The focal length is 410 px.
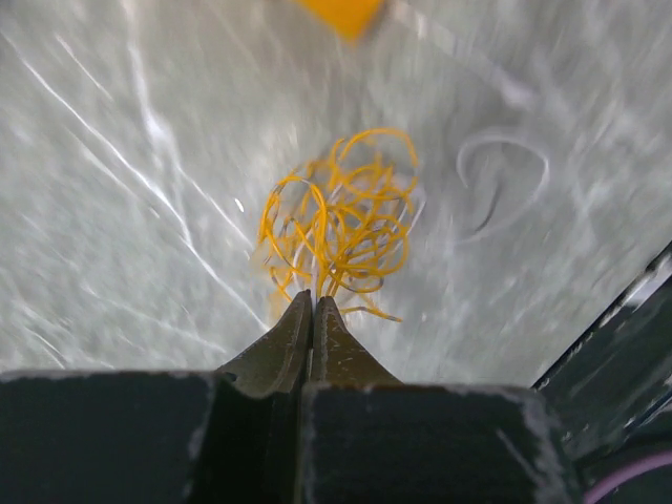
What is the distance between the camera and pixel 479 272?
8.99 inches

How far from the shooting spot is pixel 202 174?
0.22 meters

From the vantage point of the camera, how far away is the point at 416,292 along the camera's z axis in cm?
23.5

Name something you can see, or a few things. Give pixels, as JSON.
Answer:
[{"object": "white strand", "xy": [545, 175]}]

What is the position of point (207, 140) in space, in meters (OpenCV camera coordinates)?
(-0.068, -0.061, 0.218)

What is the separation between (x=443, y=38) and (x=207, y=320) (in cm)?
20.2

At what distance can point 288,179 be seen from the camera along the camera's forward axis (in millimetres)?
221

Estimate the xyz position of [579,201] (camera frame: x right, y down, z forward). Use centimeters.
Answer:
(12.7, -2.8, 21.2)

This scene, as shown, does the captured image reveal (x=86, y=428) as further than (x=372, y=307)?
No

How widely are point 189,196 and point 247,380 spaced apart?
17.7cm

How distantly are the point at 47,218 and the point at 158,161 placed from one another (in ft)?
0.26

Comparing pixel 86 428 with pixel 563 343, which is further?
pixel 563 343

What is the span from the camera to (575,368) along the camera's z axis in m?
0.24

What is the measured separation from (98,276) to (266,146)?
13.3 centimetres

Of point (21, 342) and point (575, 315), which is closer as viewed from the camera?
point (575, 315)

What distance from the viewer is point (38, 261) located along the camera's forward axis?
25.0cm

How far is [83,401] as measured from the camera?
0.107 feet

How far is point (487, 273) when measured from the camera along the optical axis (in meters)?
0.23
